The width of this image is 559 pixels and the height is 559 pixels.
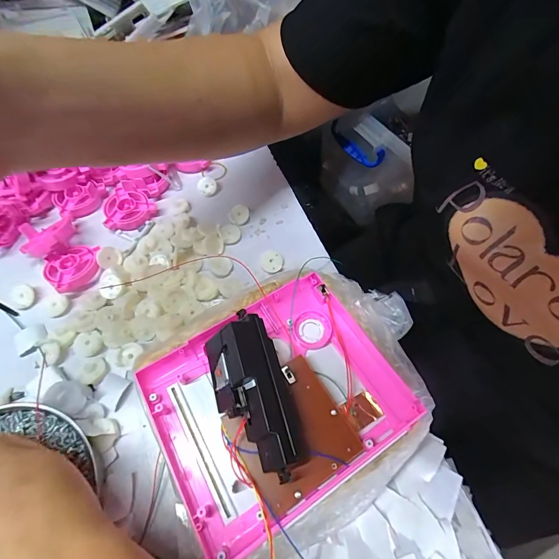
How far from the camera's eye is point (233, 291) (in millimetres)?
318

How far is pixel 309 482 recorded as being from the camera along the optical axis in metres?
0.218

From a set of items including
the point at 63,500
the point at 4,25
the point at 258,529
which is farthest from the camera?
the point at 4,25

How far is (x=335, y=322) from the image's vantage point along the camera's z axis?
0.274 meters

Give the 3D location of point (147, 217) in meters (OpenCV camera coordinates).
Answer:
(-0.146, -0.069, 0.357)

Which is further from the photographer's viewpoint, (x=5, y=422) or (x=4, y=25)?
(x=4, y=25)

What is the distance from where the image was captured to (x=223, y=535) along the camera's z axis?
0.208 m

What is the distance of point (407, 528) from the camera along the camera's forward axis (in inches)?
9.38

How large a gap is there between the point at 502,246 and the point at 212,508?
0.795 ft

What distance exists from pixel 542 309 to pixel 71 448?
32.4 centimetres

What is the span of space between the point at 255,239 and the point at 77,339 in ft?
0.626

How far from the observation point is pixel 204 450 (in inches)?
9.27

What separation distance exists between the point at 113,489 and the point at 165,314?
132mm

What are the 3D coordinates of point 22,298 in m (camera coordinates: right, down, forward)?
(-0.240, 0.017, 0.303)

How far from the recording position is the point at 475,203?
0.213 m

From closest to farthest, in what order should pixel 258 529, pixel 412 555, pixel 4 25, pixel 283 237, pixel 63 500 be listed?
pixel 63 500 < pixel 258 529 < pixel 412 555 < pixel 283 237 < pixel 4 25

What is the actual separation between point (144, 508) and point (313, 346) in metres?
0.165

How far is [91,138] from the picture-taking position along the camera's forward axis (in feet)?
0.559

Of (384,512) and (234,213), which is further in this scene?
(234,213)

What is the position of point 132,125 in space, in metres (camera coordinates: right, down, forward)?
(-0.087, -0.091, 0.188)

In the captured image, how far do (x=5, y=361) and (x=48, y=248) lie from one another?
4.08 inches

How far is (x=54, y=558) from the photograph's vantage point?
148mm

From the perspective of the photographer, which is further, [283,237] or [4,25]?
[4,25]
